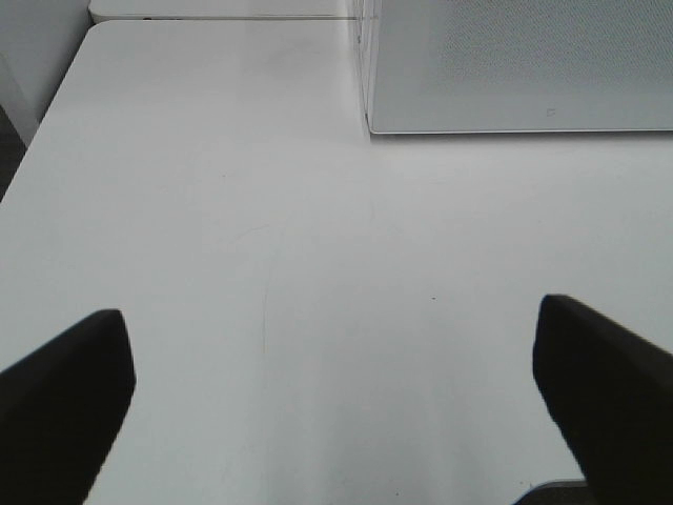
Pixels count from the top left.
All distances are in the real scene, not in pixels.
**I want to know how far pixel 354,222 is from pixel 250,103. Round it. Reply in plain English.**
About 21 cm, straight-line.

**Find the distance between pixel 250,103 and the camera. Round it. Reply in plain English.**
I'd say 59 cm.

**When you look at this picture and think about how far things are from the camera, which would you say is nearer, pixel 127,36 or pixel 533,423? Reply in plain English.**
pixel 533,423

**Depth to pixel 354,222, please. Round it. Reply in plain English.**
The camera is 48 cm from pixel 354,222.

